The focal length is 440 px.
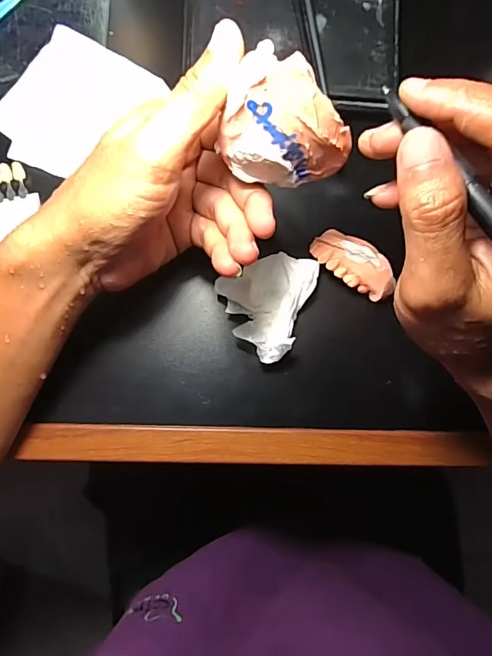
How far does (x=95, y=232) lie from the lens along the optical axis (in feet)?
0.67

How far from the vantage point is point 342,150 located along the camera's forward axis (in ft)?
0.70

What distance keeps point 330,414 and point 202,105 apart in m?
0.22

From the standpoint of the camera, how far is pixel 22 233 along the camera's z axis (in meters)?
0.21

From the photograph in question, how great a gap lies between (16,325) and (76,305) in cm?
3.1

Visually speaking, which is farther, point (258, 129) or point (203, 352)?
point (203, 352)

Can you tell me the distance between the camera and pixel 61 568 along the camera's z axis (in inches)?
41.40

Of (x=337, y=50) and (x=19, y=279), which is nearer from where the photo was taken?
(x=19, y=279)

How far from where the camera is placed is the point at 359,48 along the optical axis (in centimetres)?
31.3

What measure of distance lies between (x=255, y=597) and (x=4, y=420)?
22.5cm

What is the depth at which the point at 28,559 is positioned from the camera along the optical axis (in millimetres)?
1008

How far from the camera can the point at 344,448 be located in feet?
1.01

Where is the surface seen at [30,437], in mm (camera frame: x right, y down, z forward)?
(-144, 73, 296)

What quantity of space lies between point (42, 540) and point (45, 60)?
1.04m

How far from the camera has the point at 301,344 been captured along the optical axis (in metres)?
0.32

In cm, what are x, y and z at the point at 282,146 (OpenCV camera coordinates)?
(1.7, -8.4, 20.3)

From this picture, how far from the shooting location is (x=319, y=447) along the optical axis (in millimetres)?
307

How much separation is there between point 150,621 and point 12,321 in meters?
0.20

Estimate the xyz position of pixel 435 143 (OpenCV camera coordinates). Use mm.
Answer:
(70, -68, 163)

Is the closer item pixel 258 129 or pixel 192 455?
pixel 258 129

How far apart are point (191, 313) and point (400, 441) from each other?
0.568 feet
